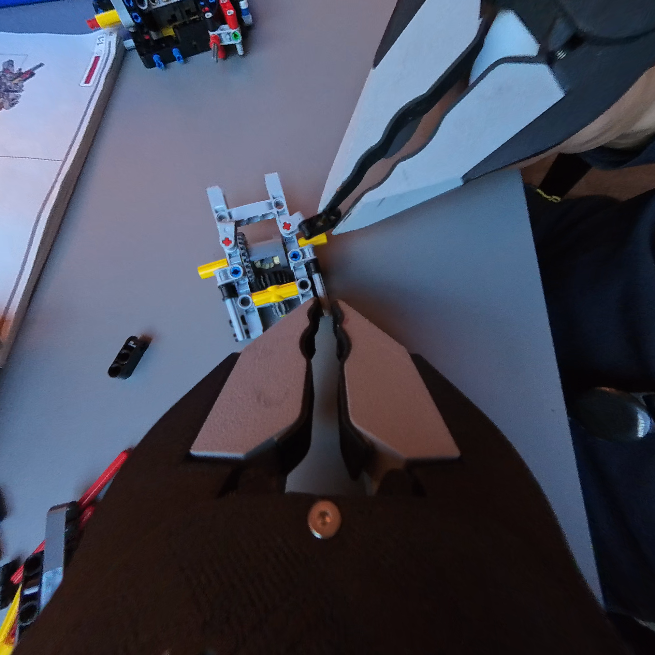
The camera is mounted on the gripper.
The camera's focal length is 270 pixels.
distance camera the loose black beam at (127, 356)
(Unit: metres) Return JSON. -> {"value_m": 0.151}
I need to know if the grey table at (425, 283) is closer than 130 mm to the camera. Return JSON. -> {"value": false}
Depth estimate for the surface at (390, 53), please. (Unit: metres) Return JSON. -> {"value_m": 0.114}
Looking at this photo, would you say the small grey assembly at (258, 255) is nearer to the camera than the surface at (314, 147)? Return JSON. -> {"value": true}
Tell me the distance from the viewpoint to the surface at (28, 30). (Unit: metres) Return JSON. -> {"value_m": 0.234}
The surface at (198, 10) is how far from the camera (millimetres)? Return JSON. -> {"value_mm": 218}
